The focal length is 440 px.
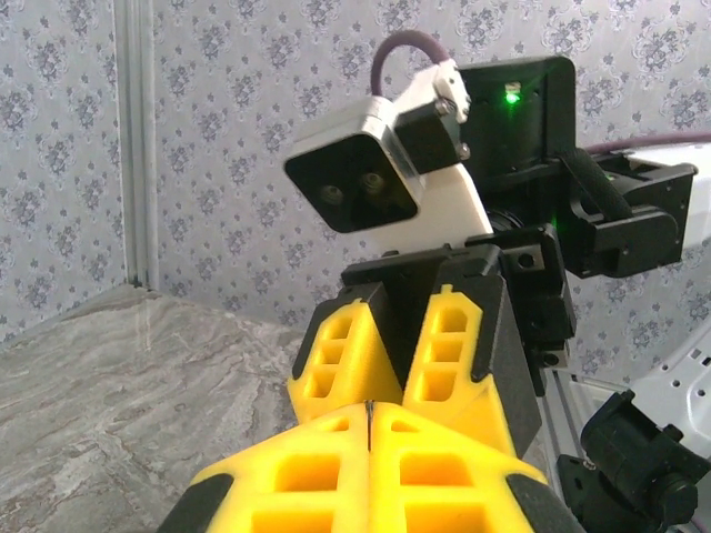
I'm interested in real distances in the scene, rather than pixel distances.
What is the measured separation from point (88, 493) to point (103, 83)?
59.9 centimetres

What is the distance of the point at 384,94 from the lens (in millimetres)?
657

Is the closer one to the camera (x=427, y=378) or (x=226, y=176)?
(x=427, y=378)

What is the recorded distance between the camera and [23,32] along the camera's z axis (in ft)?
1.813

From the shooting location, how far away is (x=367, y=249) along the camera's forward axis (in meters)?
0.738

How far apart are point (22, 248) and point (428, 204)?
670mm

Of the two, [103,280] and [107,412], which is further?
[103,280]

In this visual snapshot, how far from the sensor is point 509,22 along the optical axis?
1.932 feet

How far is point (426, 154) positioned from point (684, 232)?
194 millimetres

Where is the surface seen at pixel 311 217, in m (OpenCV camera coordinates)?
(-0.084, -0.085, 0.744)

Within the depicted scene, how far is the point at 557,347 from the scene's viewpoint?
0.560 feet

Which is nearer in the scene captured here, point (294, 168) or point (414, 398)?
point (414, 398)

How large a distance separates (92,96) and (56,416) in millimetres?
480

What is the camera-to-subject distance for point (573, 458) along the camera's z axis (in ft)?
1.720

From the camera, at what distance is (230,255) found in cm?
80.5

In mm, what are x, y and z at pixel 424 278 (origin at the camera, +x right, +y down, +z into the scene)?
(25, 4, 172)

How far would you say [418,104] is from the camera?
5.72 inches
